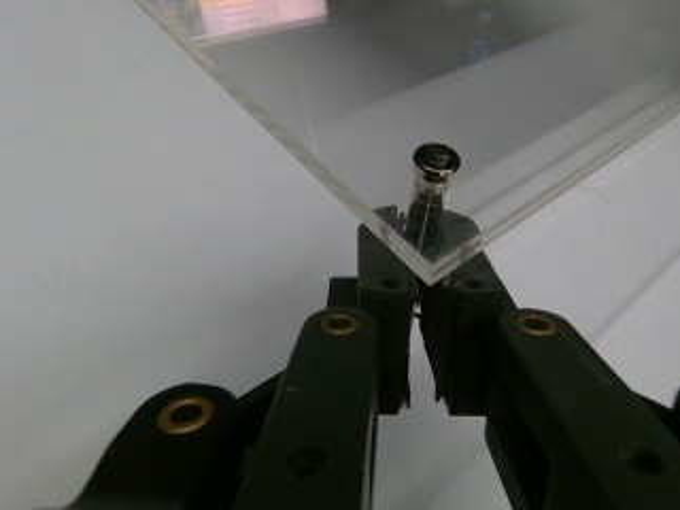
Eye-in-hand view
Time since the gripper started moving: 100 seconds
Q: Between pixel x=49, y=309 and pixel x=500, y=394, what's closest to the camera?
A: Pixel x=500, y=394
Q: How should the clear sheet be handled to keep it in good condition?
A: Hold it gently by its edges so that its clear surface doesn't get scratched or smudged.
Q: Tell me how far into the scene the metal post at x=434, y=173 sits, measured from the camera. Roughly is fine.
A: ~0.08 m
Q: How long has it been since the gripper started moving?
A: It has been 100 seconds since the gripper started moving.
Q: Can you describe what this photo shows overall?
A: A dark two-fingered gripper reaches in from the bottom of the photo, with its fingertips near the corner of a clear, flat sheet. A shiny metal post with a rounded head stands at that corner. The background is a plain pale grey surface, and a pinkish bright patch shows near the top left.
